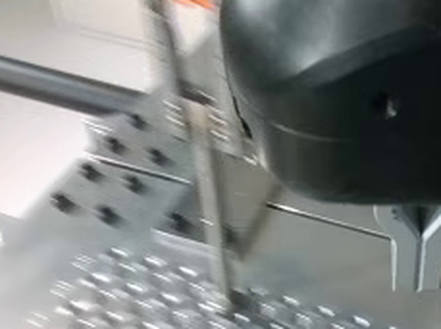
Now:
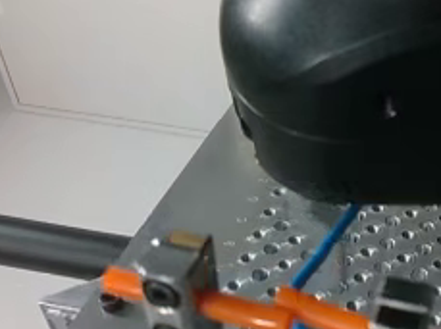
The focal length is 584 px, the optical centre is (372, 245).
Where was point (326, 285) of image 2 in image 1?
hidden
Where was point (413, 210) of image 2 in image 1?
hidden
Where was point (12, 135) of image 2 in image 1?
[59, 51]
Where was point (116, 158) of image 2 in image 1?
[150, 81]
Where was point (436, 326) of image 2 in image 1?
hidden
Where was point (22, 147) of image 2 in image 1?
[67, 62]
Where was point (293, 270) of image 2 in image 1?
hidden
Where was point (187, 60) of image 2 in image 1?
out of view
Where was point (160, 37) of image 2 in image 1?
out of view
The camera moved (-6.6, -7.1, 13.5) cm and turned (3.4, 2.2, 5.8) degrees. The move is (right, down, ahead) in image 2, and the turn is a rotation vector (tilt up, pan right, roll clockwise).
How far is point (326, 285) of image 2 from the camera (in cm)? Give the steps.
In image 1: hidden, so can't triangulate
Estimated depth ≈ 29.6 cm
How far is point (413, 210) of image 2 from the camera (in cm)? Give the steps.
In image 1: hidden, so can't triangulate
Estimated depth ≈ 34.8 cm
